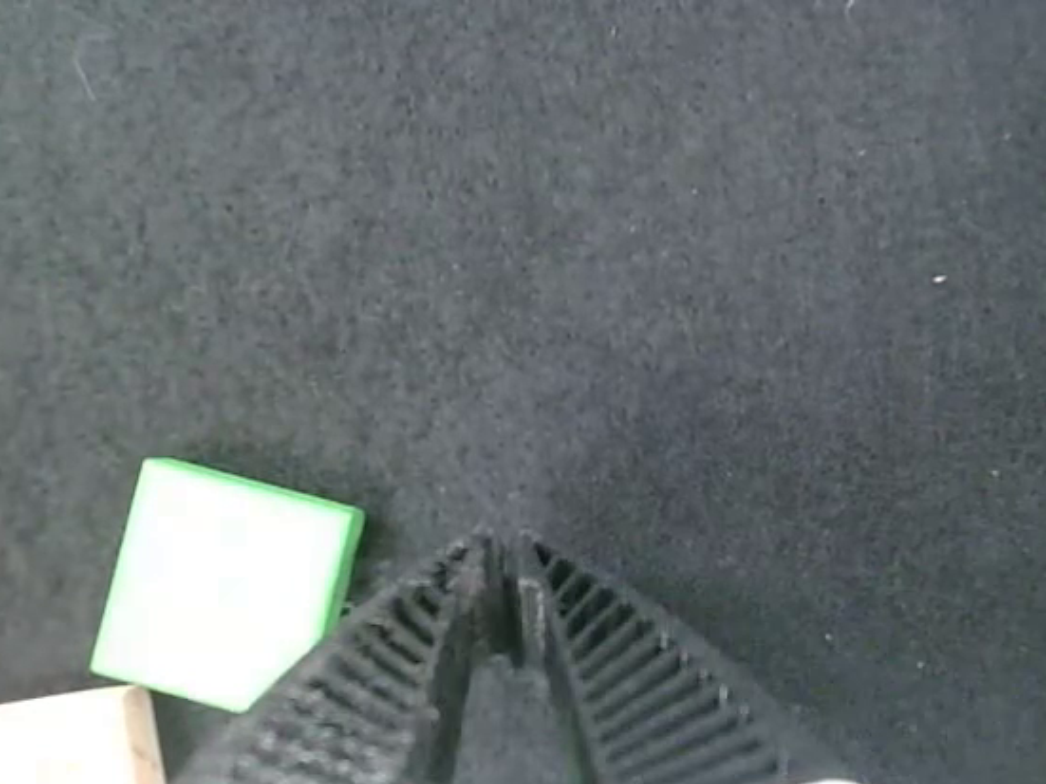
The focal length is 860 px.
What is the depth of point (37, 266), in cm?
14.9
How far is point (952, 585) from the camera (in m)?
0.14
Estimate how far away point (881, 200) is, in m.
0.14
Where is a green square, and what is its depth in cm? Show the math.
Pixel: (224, 579)
Endpoints: (197, 701), (256, 481)
Span in the image = √((256 − 197)² + (701 − 481)²) = 228 px
True span ≈ 3.6 cm
Distance from the camera = focal length × true span / span in the image = 860 × 3.6 / 228 = 13.6 cm
